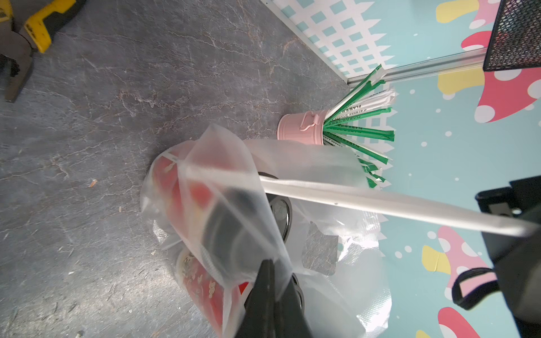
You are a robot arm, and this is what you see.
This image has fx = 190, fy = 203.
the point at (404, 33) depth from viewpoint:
19.3 inches
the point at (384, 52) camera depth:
22.5 inches
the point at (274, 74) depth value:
16.2 inches
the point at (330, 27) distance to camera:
19.4 inches
